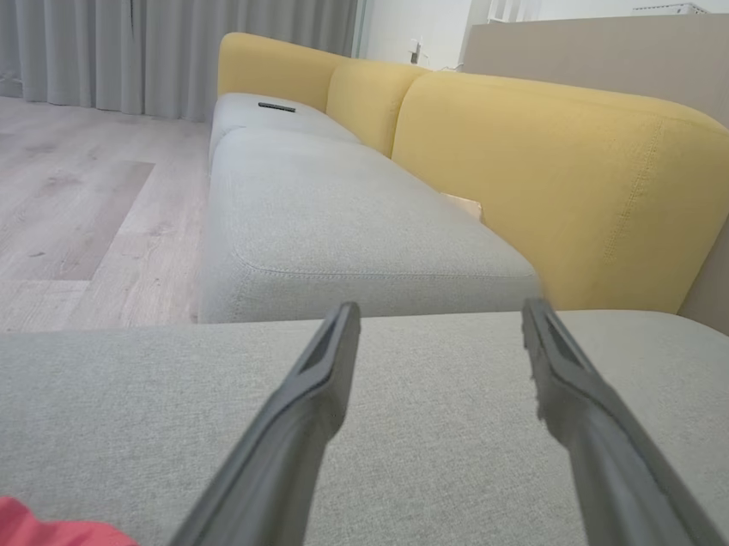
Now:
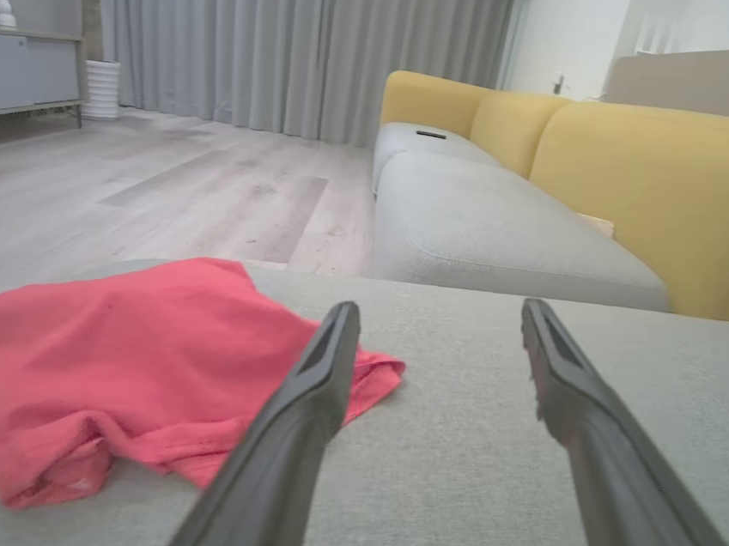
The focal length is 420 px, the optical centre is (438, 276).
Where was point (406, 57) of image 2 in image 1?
[245, 17]
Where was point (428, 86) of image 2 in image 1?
[272, 51]
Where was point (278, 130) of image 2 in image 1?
[88, 104]
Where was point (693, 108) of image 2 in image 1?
[548, 79]
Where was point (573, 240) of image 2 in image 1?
[438, 230]
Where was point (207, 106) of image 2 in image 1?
out of view
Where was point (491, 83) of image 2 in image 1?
[345, 50]
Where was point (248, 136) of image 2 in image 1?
[45, 114]
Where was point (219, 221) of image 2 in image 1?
out of view
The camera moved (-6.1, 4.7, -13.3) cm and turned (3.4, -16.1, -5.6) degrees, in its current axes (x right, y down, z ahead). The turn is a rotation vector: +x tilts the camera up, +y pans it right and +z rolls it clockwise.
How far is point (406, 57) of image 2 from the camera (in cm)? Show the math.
Same point in image 1: (245, 17)
Lens distortion: small
Without the rotation = (245, 17) rotated by (-3.4, 16.1, 5.6) degrees = (400, 57)
Shift in x = 400 − 406 = -6 px, too small to triangulate
Depth ≈ 352.0 cm
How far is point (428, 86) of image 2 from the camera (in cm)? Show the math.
Same point in image 1: (272, 51)
Lens distortion: small
Without the rotation = (272, 51) rotated by (-3.4, 16.1, 5.6) degrees = (420, 86)
Shift in x = 420 − 428 = -8 px, too small to triangulate
Depth ≈ 280.6 cm
